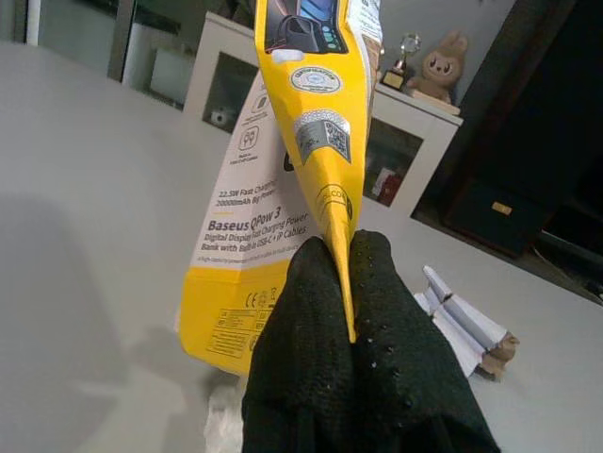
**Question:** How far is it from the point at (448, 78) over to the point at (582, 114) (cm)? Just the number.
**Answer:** 36.8

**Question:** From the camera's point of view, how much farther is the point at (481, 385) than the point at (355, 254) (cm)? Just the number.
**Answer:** 21.8

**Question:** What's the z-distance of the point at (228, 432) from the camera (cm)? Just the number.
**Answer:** 18.4

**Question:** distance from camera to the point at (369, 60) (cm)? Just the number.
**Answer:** 13.7

